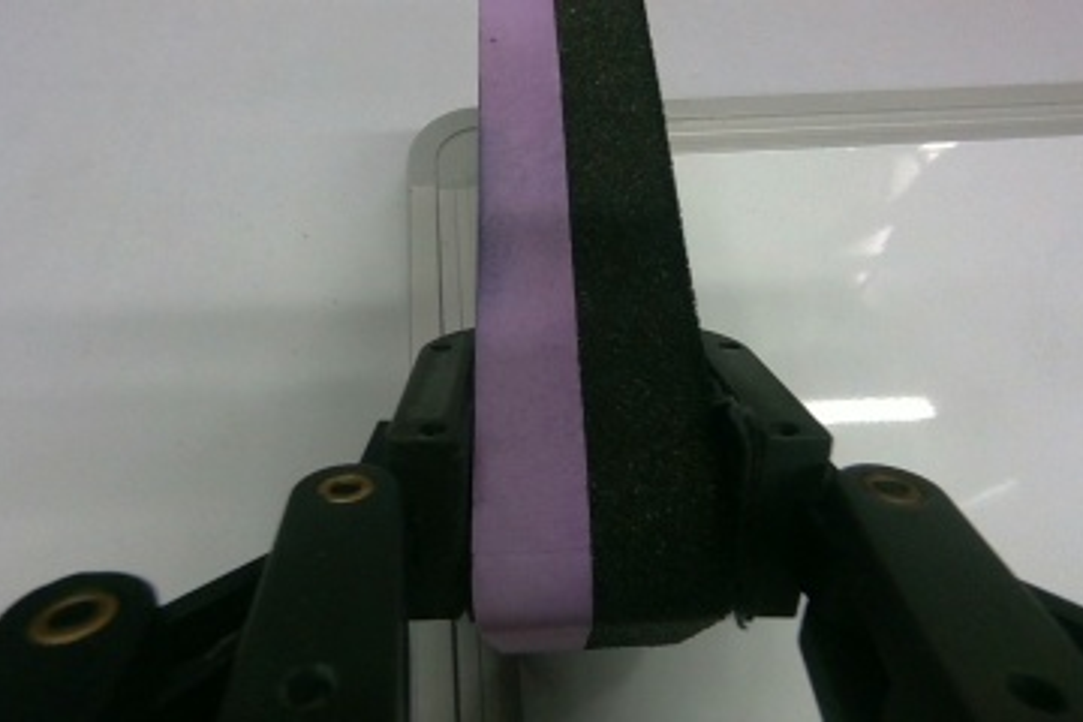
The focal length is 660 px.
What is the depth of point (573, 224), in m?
0.09
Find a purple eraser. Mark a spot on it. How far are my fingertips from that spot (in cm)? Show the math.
Where the fingertips would meet: at (573, 405), depth ≈ 11.4 cm
Purple eraser: at (533, 543), depth ≈ 7.7 cm
Forward = object depth - fingertip depth = 7.7 - 11.4 = -3.7 cm
Right of the fingertips ≈ -0.8 cm
Down from the fingertips ≈ 1.4 cm
Straight-line distance = √(forward² + right² + down²) = √((-3.7)² + (-0.8)² + 1.4²) = 4.0 cm
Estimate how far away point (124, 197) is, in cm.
16.7
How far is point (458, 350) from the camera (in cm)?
9.6
